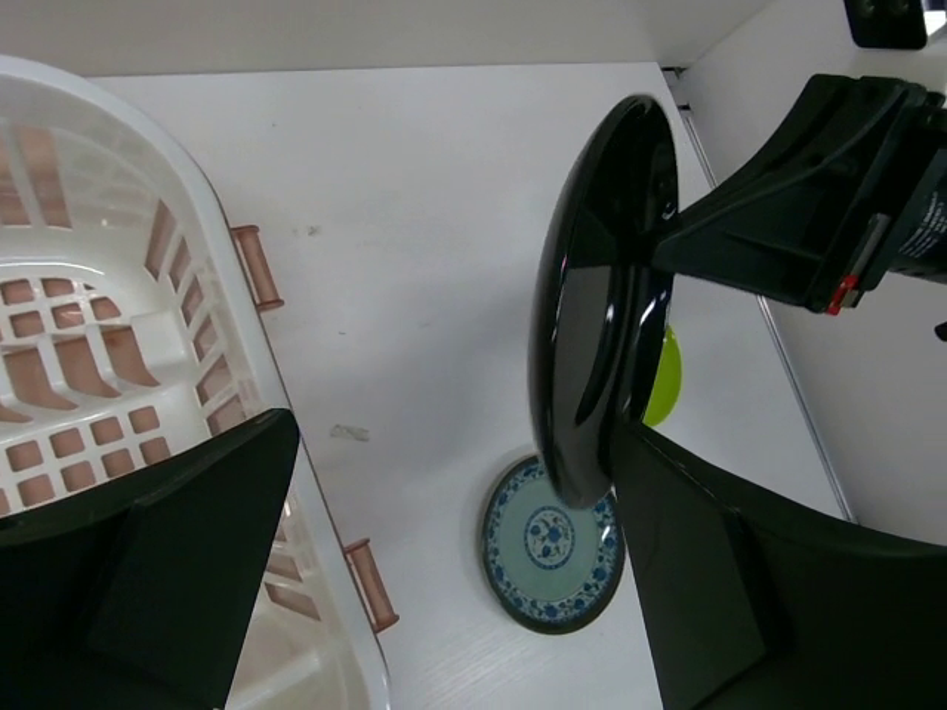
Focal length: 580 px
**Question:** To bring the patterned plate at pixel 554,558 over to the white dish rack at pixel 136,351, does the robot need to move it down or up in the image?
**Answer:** up

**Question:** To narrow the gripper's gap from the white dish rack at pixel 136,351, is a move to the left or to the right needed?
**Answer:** left

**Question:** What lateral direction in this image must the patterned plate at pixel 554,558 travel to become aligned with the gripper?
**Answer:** left

